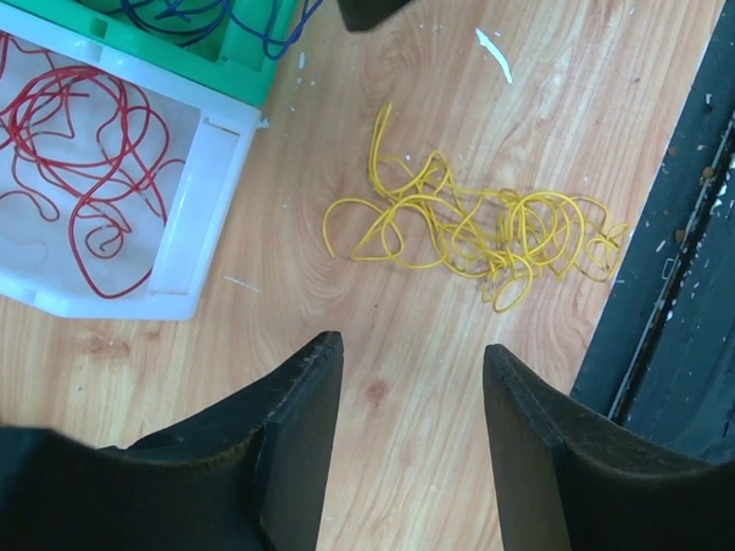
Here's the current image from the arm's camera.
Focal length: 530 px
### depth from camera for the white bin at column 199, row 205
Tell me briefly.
Looks like 27.6 centimetres.

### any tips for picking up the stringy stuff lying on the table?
pinch the thick tangled part and lift slowly

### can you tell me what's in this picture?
a black gripper is over a wood-grain surface with a loose tangle of yellow string, next to a white bin holding red string and a green bin holding dark blue string.

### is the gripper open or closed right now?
it's open, with a clear gap between the two fingers.

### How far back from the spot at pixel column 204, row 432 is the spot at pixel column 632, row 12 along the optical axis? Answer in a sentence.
The spot at pixel column 632, row 12 is farther by 19.4 centimetres.

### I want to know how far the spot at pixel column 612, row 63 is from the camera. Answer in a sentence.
The camera is 28.0 centimetres from the spot at pixel column 612, row 63.

